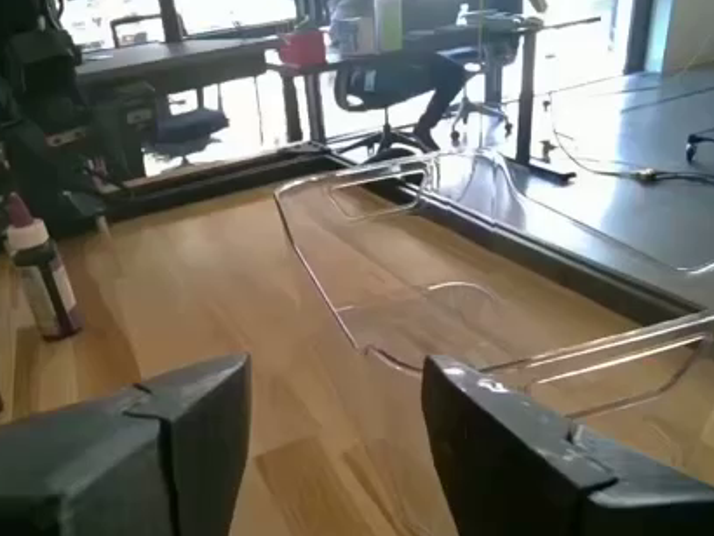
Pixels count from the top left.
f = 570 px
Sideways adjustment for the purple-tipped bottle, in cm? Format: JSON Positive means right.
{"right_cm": -20.3}

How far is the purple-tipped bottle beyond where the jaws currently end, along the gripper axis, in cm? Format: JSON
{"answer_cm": 30.8}

